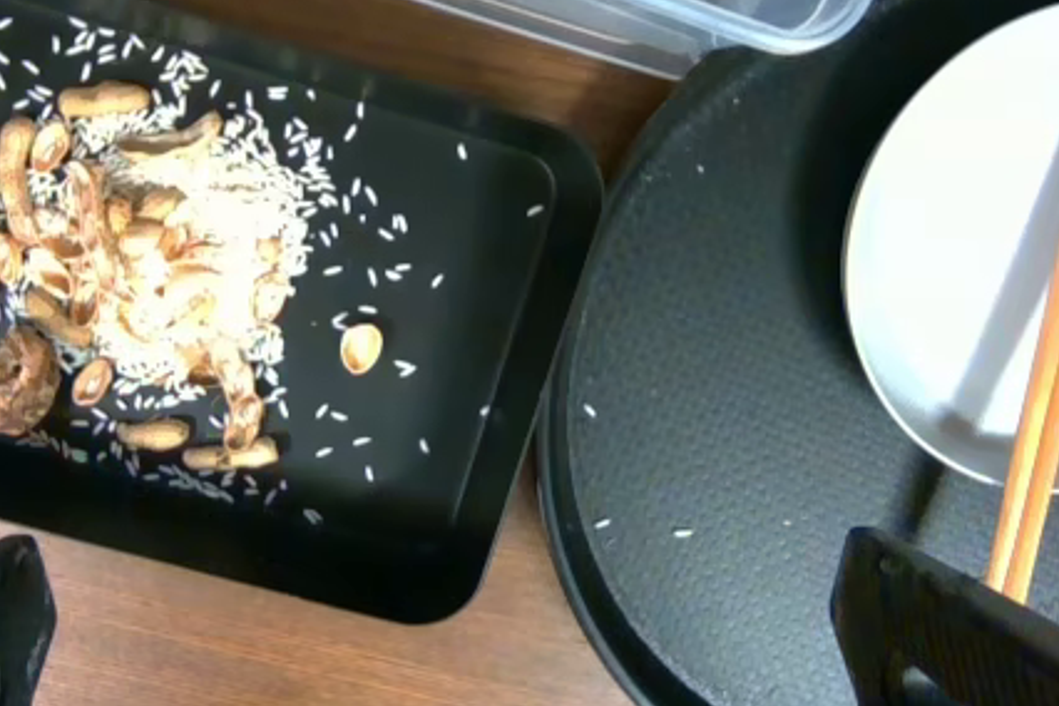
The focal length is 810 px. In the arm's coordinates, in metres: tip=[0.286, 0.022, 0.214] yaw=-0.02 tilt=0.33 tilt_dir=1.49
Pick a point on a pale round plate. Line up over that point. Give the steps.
Pale round plate: at (953, 237)
Spot straight below the gripper: (434, 303)
Offset right in the picture ≈ 0.203 m
Offset up in the picture ≈ 0.028 m
Picture right, in the arm's axes = (cos(yaw), sin(yaw)) = (cos(-0.02), sin(-0.02)) = (1.000, -0.020)
Picture up, in the arm's axes = (-sin(yaw), cos(yaw)) = (0.020, 1.000)
Move = offset right * picture right + offset up * picture up = 0.203 * (1.000, -0.020) + 0.028 * (0.020, 1.000) = (0.204, 0.024) m
Target = tip + move = (0.286, 0.022) + (0.204, 0.024) = (0.490, 0.046) m
Length of the move = sqrt(0.204^2 + 0.024^2) = 0.205 m
Lined up before the move (within 0.02 m)? 0.205 >= 0.02, so no
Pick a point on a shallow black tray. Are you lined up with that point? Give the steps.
Shallow black tray: at (329, 535)
Spot straight below the gripper: (434, 303)
Offset right in the picture ≈ -0.042 m
Offset up in the picture ≈ -0.097 m
Picture right, in the arm's axes = (cos(yaw), sin(yaw)) = (cos(-0.02), sin(-0.02)) = (1.000, -0.020)
Picture up, in the arm's axes = (-sin(yaw), cos(yaw)) = (0.020, 1.000)
Move = offset right * picture right + offset up * picture up = -0.042 * (1.000, -0.020) + (-0.097) * (0.020, 1.000) = (-0.044, -0.096) m
Target = tip + move = (0.286, 0.022) + (-0.044, -0.096) = (0.242, -0.074) m
Length of the move = sqrt((-0.044)^2 + (-0.096)^2) = 0.106 m
Lined up (within 0.02 m)? 0.106 >= 0.02, so no
